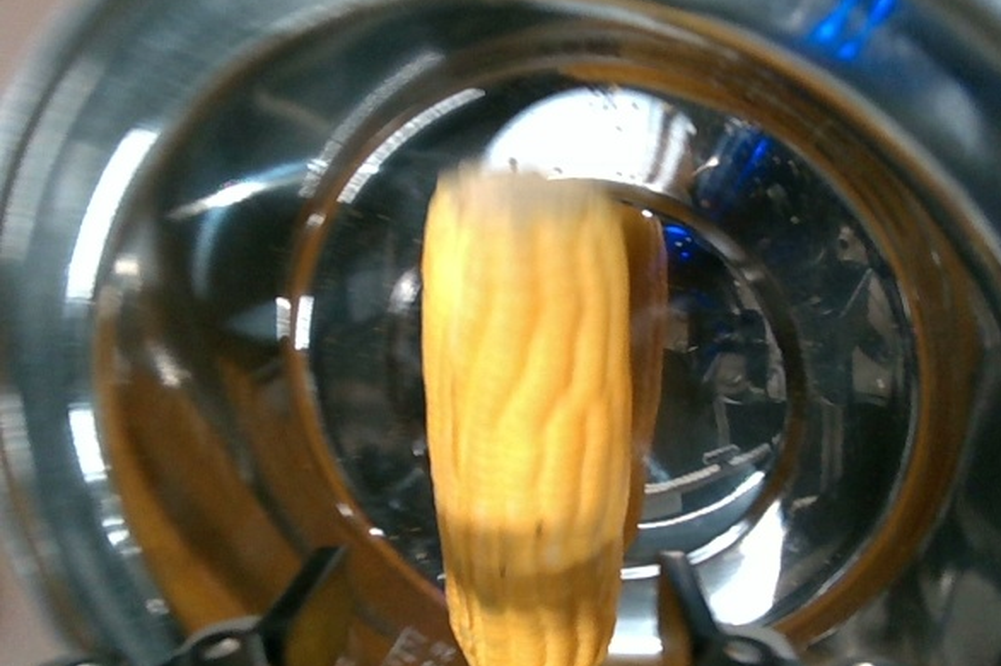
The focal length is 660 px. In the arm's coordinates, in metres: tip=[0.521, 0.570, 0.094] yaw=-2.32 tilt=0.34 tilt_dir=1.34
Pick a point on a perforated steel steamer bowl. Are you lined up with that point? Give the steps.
Perforated steel steamer bowl: at (848, 122)
Going straight down, the gripper lands at: (507, 577)
Gap right in the picture ≈ 0.068 m
Gap up in the picture ≈ 0.107 m
Picture right, in the arm's axes = (cos(yaw), sin(yaw)) = (cos(-2.32), sin(-2.32)) = (-0.681, -0.732)
Picture up, in the arm's axes = (-sin(yaw), cos(yaw)) = (0.732, -0.681)
Move = gap right × picture right + gap up × picture up = 0.068 × (-0.681, -0.732) + 0.107 × (0.732, -0.681) = (0.032, -0.123) m
Goal = tip + move = (0.521, 0.570) + (0.032, -0.123) = (0.553, 0.447) m
Distance to move = √(0.032² + (-0.123)²) = 0.127 m
Lined up (within 0.02 m)? 0.127 ≥ 0.02, so no
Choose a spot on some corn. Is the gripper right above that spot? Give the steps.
Corn: at (537, 265)
Going straight down, the gripper lands at: (507, 577)
Gap right in the picture ≈ 0.013 m
Gap up in the picture ≈ 0.080 m
Picture right, in the arm's axes = (cos(yaw), sin(yaw)) = (cos(-2.32), sin(-2.32)) = (-0.681, -0.732)
Picture up, in the arm's axes = (-sin(yaw), cos(yaw)) = (0.732, -0.681)
Move = gap right × picture right + gap up × picture up = 0.013 × (-0.681, -0.732) + 0.080 × (0.732, -0.681) = (0.050, -0.064) m
Goal = tip + move = (0.521, 0.570) + (0.050, -0.064) = (0.571, 0.506) m
Distance to move = √(0.050² + (-0.064)²) = 0.081 m
Lined up (within 0.02 m)? 0.081 ≥ 0.02, so no
